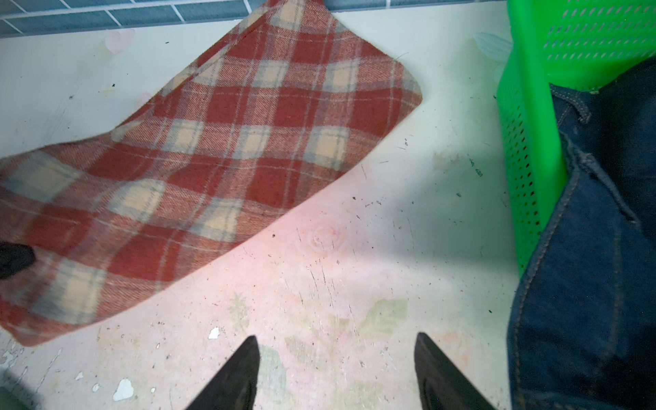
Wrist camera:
depth of pixel (175, 307): 242 mm
line length pixel (600, 269) to pixel (513, 161): 129 mm
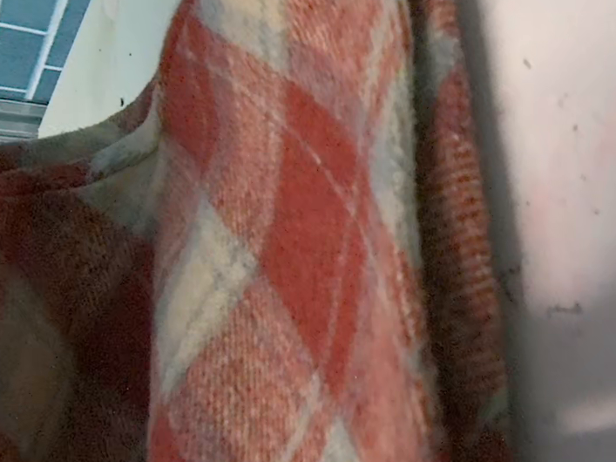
depth of pixel (442, 105): 95 mm
line length pixel (599, 247) to pixel (442, 105): 33 mm
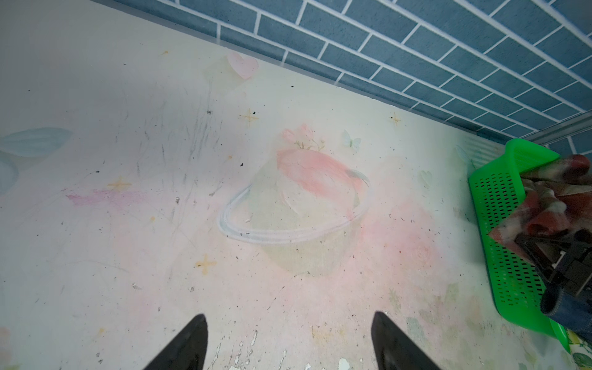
depth of pixel (292, 176): 335 mm
line length pixel (292, 176) to pixel (87, 328): 289 mm
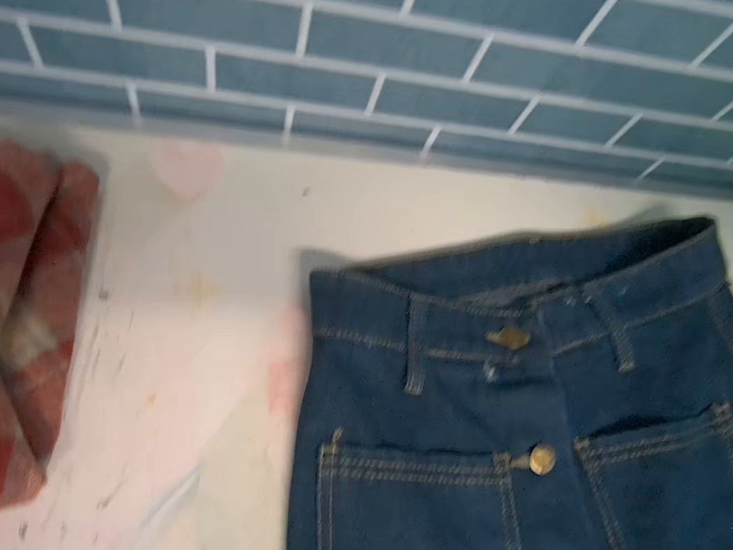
depth of pixel (636, 517): 326 mm
line length pixel (170, 442) to pixel (149, 328): 70 mm
